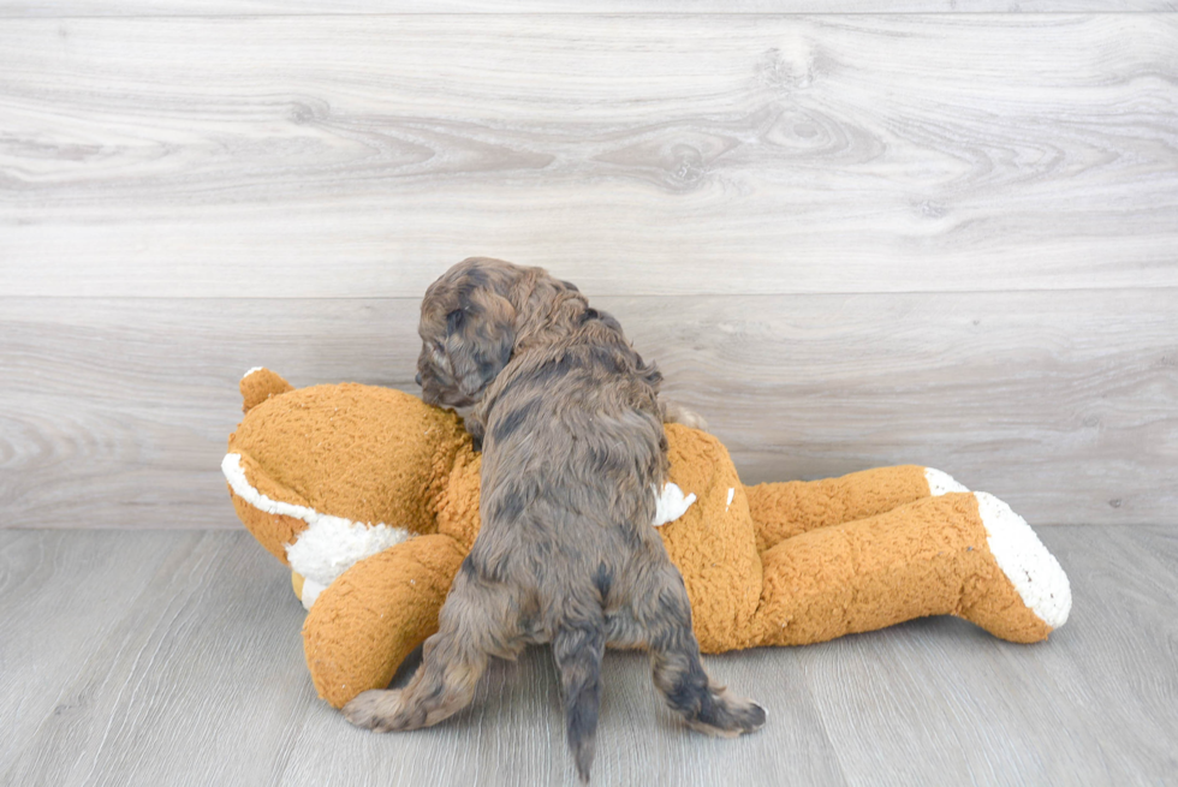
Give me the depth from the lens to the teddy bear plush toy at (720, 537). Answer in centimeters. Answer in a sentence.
Its depth is about 86.0 cm.

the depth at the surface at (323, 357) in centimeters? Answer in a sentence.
It's about 102.1 cm away.

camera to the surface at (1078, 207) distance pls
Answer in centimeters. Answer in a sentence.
The depth is 99.4 cm.

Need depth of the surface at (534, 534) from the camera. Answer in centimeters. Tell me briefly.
About 75.6 cm from the camera.

